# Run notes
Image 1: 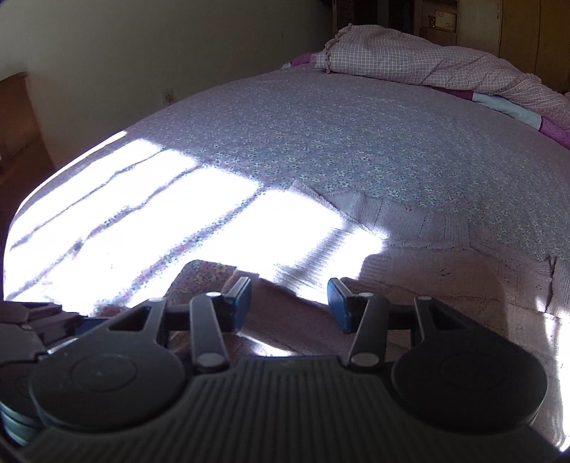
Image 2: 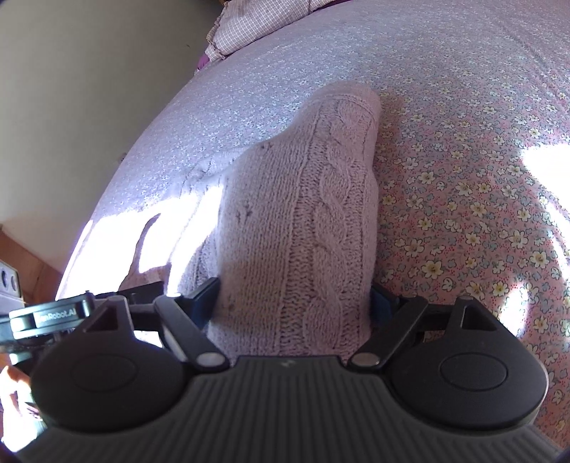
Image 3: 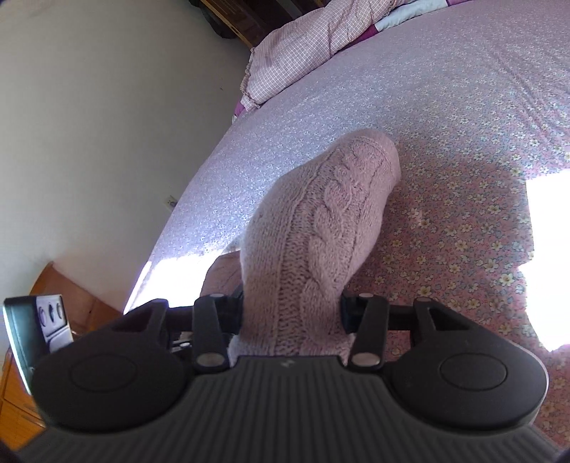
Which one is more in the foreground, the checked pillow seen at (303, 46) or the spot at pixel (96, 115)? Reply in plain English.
Between the checked pillow seen at (303, 46) and the spot at pixel (96, 115), the one that comes first in depth is the checked pillow seen at (303, 46).
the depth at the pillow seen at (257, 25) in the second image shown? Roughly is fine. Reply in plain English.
The pillow seen at (257, 25) in the second image shown sits 0.68 m from the camera.
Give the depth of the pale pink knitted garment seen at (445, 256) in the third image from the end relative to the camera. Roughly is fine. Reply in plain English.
The pale pink knitted garment seen at (445, 256) in the third image from the end lies at roughly 0.18 m from the camera.
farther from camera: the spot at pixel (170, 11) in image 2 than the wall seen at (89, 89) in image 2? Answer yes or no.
yes
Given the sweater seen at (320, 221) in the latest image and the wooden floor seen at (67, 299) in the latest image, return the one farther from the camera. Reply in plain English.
Seen from the camera, of the sweater seen at (320, 221) in the latest image and the wooden floor seen at (67, 299) in the latest image the further one is the wooden floor.
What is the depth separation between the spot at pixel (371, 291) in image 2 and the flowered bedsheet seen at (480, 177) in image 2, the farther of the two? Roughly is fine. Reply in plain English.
Compared with the spot at pixel (371, 291) in image 2, the flowered bedsheet seen at (480, 177) in image 2 is farther from the lens by 0.03 m.
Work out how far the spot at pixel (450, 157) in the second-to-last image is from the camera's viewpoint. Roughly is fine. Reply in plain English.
Relative to the camera, the spot at pixel (450, 157) in the second-to-last image sits at a depth of 0.16 m.
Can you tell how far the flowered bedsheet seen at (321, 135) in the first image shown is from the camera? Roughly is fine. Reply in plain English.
In camera coordinates, the flowered bedsheet seen at (321, 135) in the first image shown has a depth of 0.42 m.
